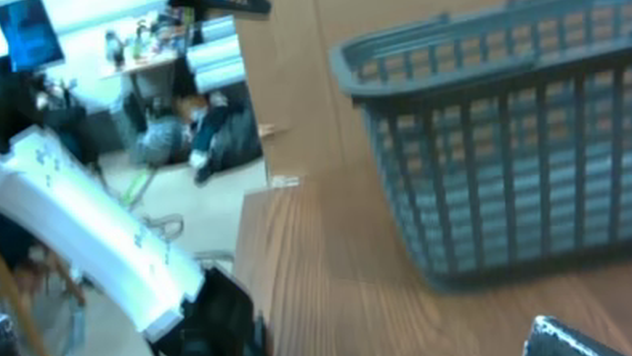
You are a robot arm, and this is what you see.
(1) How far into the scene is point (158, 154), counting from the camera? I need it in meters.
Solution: Point (158, 154) sits about 3.877 meters away.
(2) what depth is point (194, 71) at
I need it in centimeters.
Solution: Point (194, 71) sits about 336.7 centimeters away.
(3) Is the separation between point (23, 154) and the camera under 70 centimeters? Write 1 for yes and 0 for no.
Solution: 1
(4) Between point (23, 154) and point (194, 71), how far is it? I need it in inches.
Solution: About 122.2 inches apart.
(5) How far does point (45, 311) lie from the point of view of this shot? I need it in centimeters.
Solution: 250.8 centimeters or so.
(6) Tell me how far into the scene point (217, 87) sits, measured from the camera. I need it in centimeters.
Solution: 342.5 centimeters.
